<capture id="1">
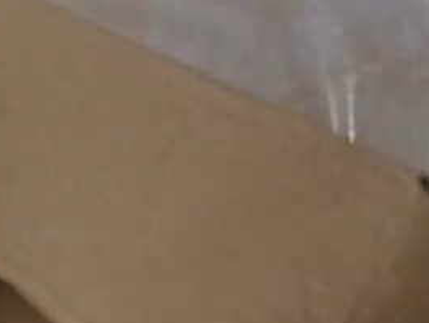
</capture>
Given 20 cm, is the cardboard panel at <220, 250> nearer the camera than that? Yes.
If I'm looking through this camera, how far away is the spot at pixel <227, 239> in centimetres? ~11.9 cm.
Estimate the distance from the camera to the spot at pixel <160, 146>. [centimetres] ~13.0 cm.
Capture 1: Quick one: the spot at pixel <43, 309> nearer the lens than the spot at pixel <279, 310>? No.
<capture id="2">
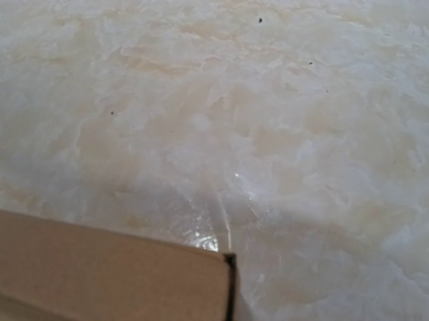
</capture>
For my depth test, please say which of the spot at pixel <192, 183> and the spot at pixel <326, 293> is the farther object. The spot at pixel <192, 183>.
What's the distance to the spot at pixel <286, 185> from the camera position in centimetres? ~21.6 cm.
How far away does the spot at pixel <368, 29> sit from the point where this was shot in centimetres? ~27.9 cm.
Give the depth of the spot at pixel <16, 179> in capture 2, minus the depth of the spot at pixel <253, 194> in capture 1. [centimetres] 11.6 cm.
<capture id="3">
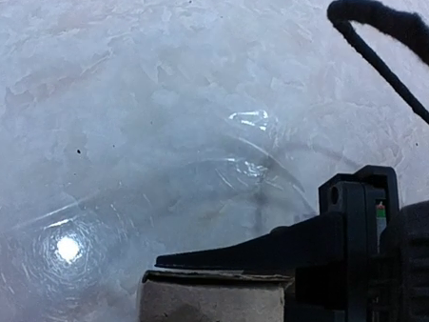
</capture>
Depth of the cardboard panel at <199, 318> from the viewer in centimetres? ~17.8 cm.
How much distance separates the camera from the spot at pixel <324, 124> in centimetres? ~25.8 cm.
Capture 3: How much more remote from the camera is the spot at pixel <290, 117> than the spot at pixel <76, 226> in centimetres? ~6.9 cm.
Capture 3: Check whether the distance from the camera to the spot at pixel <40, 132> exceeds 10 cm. Yes.
